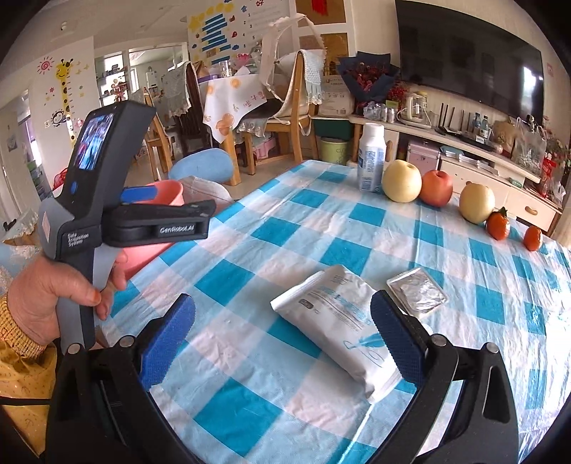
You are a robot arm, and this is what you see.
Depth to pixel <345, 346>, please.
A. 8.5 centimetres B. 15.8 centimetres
B. 15.8 centimetres
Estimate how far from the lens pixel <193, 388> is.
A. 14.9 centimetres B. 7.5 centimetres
A. 14.9 centimetres
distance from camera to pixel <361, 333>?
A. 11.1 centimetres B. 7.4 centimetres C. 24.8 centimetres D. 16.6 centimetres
D. 16.6 centimetres
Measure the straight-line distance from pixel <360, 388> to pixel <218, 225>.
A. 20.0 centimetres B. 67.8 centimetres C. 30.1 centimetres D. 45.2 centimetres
C. 30.1 centimetres
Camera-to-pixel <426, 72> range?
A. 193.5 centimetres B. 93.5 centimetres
B. 93.5 centimetres
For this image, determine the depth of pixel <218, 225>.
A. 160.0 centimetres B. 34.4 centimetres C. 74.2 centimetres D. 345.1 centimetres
B. 34.4 centimetres
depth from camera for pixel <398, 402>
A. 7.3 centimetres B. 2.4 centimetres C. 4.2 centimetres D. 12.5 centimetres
D. 12.5 centimetres
